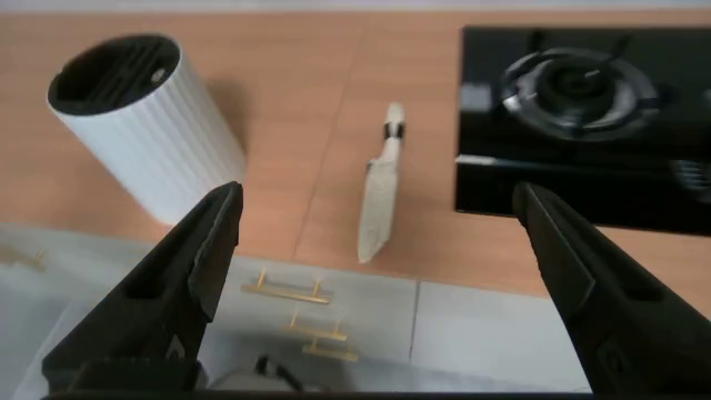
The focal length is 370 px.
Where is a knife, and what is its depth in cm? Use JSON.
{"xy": [378, 190], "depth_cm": 44.6}
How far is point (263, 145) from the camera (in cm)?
51.9
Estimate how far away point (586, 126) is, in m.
0.468
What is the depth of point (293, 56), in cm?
60.7
